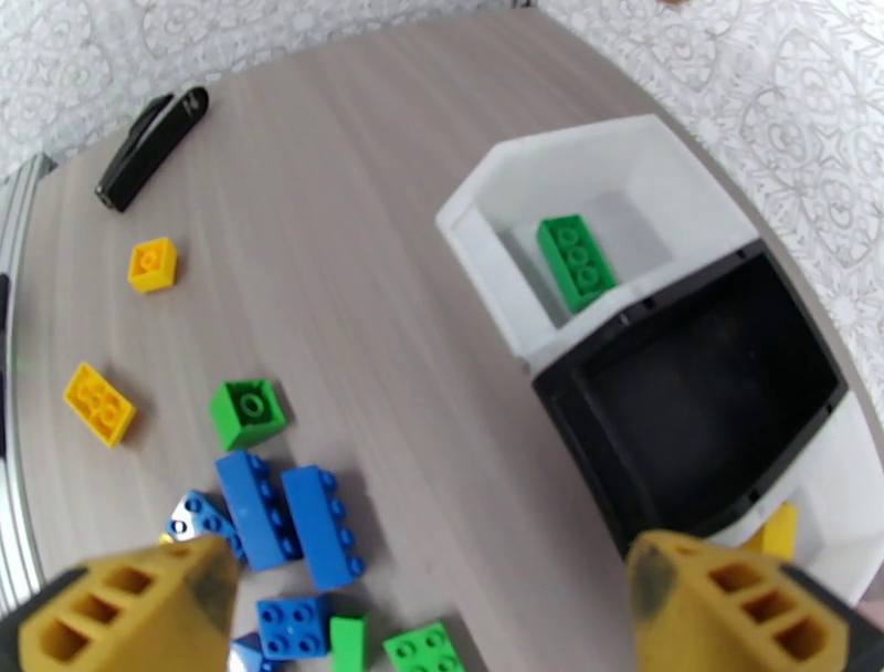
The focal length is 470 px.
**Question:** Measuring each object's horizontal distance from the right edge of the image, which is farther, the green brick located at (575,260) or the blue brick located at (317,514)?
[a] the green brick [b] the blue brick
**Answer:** b

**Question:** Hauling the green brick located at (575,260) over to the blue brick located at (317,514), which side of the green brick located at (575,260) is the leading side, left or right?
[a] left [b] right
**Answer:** a

